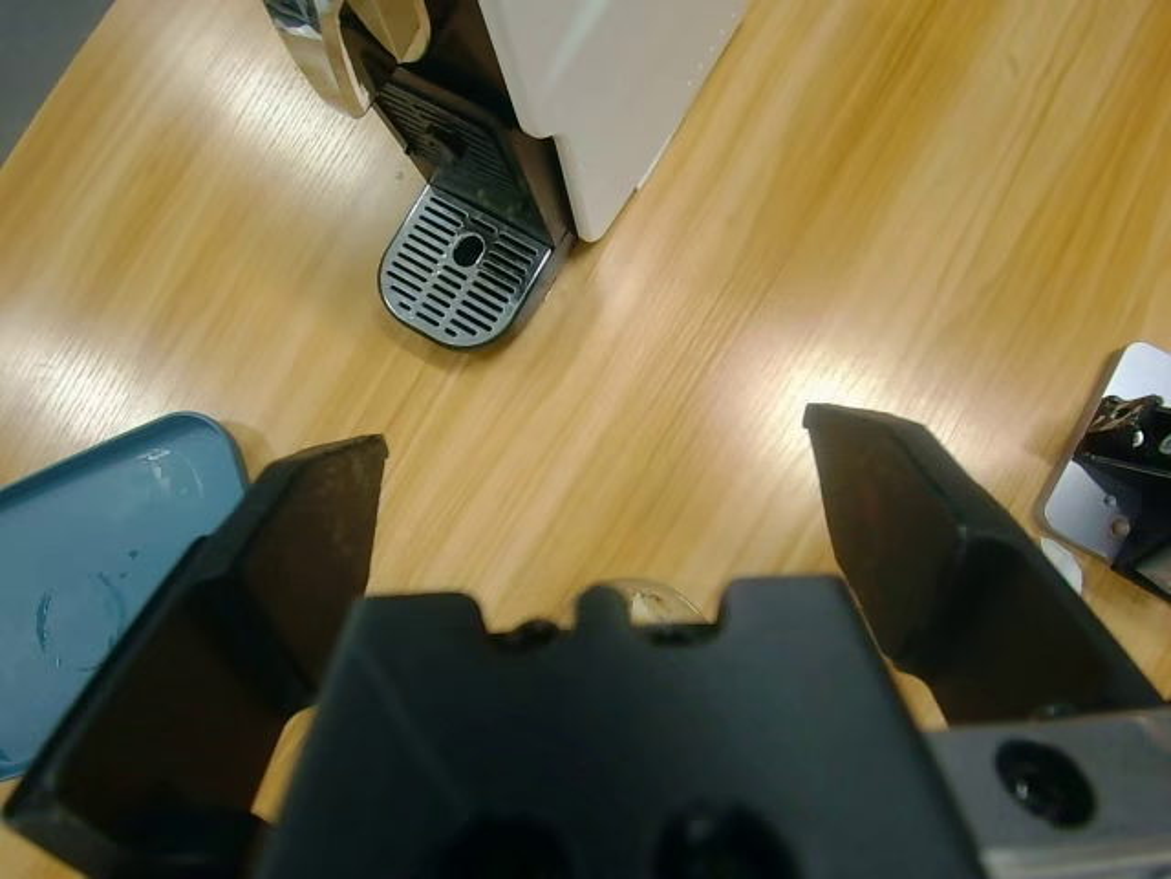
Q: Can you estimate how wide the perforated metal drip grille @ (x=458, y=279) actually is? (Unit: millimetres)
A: 82 millimetres
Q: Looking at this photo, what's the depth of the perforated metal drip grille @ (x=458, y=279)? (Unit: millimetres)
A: 292 millimetres
